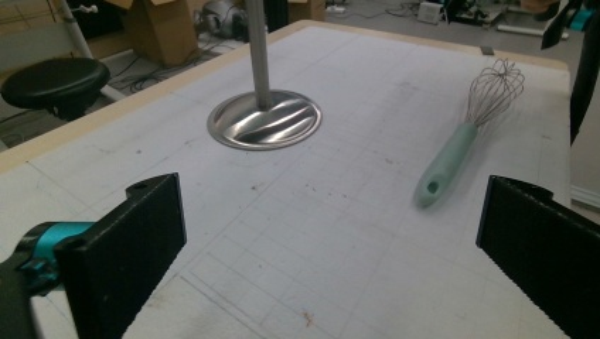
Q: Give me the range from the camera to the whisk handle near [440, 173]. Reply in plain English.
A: Looks like 285 millimetres.
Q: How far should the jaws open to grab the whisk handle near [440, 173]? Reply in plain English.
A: It's about 22 millimetres across.
